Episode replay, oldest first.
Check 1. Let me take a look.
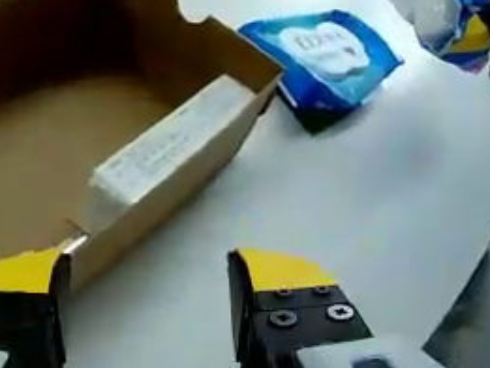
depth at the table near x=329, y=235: 0.292 meters.
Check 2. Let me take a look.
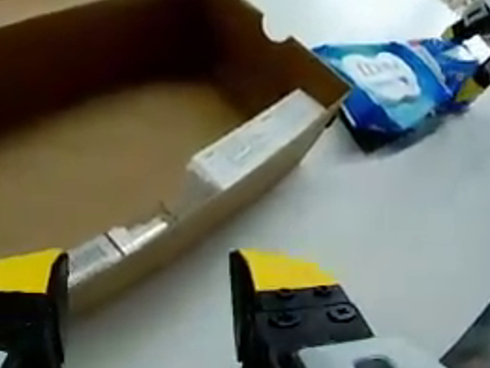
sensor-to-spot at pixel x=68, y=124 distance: 0.268 meters.
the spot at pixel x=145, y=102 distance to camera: 0.308 meters.
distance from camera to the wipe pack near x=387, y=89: 0.383 meters.
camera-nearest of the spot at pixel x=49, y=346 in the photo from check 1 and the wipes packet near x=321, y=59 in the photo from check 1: The spot at pixel x=49, y=346 in the photo from check 1.
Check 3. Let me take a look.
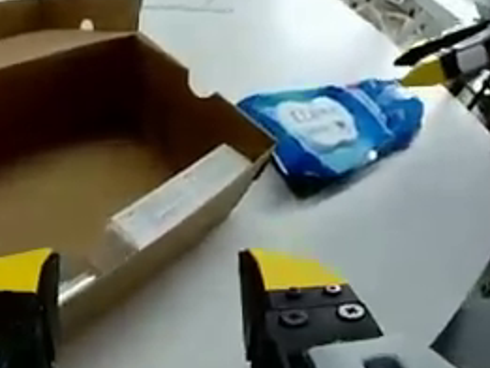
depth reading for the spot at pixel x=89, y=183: 0.296 meters.
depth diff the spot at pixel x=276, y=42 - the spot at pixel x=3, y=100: 0.379 meters.
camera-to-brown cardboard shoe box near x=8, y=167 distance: 0.267 meters.
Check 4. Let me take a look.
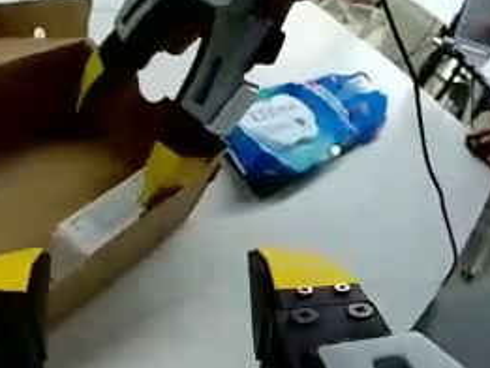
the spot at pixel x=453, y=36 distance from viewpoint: 0.825 meters.
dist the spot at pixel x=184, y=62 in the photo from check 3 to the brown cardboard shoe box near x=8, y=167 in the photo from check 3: 0.268 meters.
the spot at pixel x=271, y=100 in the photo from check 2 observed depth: 0.315 meters.
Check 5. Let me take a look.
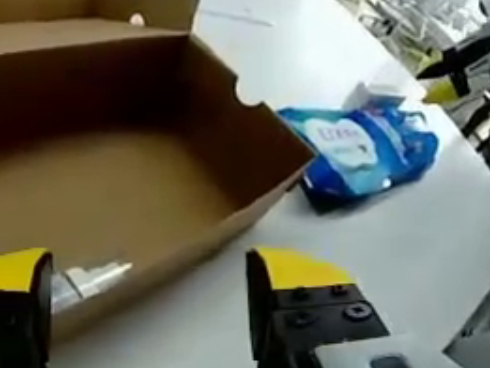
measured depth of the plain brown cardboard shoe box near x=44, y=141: 0.278 meters.
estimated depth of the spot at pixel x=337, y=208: 0.418 meters.
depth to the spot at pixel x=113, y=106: 0.318 meters.
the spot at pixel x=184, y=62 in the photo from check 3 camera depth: 0.467 meters.
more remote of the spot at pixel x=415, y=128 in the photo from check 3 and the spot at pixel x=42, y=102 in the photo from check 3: The spot at pixel x=415, y=128 in the photo from check 3.
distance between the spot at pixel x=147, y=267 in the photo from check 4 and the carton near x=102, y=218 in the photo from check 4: 0.078 meters.
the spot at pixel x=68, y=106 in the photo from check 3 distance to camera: 0.292 meters.
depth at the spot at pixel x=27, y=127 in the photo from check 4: 0.291 meters.
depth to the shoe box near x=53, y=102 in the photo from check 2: 0.267 meters.
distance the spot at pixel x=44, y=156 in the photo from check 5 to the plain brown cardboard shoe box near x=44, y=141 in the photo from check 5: 0.015 meters.
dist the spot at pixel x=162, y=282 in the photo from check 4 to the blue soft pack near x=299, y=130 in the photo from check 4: 0.221 meters.
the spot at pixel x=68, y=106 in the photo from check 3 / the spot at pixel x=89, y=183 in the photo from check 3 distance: 0.065 meters.
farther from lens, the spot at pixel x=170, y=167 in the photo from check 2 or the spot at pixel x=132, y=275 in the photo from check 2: The spot at pixel x=170, y=167 in the photo from check 2.
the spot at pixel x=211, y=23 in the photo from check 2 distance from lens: 0.311 meters.
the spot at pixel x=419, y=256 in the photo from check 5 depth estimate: 0.441 meters.
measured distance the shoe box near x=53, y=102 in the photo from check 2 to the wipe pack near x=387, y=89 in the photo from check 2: 0.316 meters.
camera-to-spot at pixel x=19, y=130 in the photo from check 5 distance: 0.259 meters.
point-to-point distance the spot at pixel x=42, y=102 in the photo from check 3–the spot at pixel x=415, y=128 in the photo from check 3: 0.481 meters.
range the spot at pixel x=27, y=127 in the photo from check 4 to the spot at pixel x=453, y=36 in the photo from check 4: 0.923 meters.
